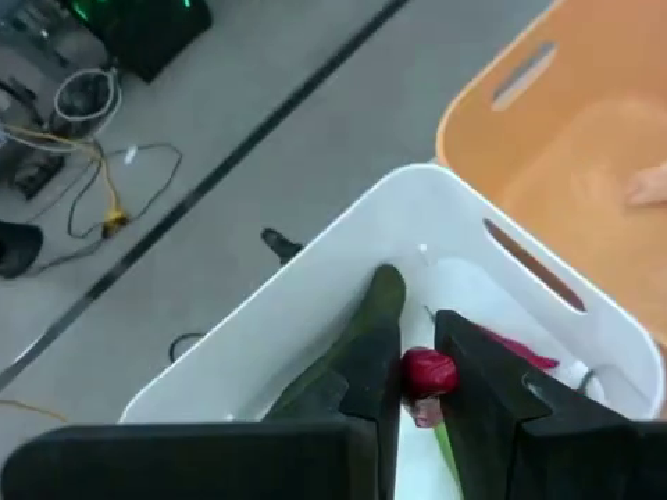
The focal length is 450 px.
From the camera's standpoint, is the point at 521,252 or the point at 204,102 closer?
the point at 521,252

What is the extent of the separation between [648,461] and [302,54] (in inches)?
77.37

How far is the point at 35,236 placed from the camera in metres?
2.108

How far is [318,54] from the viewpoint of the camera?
5.833 ft

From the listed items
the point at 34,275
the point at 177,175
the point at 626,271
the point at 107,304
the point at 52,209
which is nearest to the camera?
the point at 626,271

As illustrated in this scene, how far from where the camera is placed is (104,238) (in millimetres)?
1864

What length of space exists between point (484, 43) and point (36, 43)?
226.9cm

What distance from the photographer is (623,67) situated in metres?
0.235

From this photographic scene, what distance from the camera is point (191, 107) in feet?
6.551

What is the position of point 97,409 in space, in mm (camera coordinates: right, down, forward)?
(-745, 508, 1495)

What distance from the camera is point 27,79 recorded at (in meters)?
2.588

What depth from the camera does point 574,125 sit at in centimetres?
25.8

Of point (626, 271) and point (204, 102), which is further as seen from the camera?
point (204, 102)

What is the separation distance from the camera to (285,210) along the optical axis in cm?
149.3

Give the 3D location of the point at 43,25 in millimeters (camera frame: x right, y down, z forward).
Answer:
(-1484, -1157, 2464)

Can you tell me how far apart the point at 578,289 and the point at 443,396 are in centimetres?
9.3

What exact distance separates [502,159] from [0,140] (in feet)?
9.225

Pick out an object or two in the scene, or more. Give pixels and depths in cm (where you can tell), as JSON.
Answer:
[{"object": "white basket", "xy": [537, 300]}, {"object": "red chilli", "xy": [428, 374], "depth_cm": 8.6}]
